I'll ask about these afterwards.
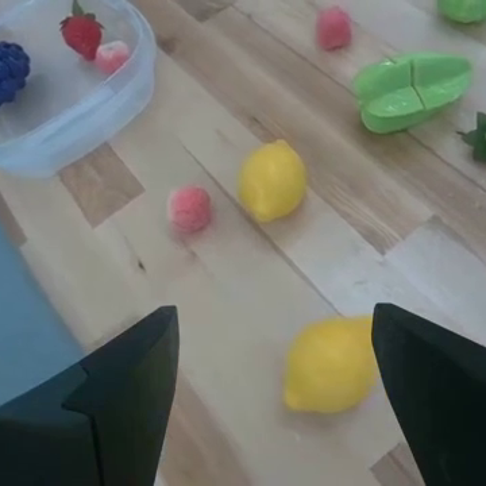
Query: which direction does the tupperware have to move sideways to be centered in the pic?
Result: right
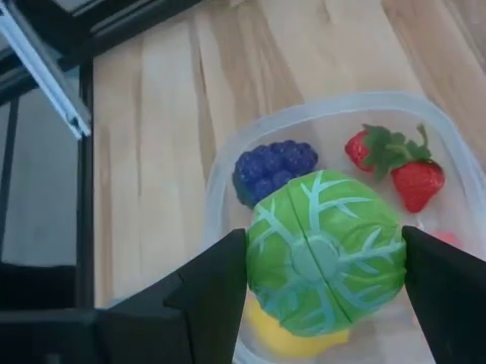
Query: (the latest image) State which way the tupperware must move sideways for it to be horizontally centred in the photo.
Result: left
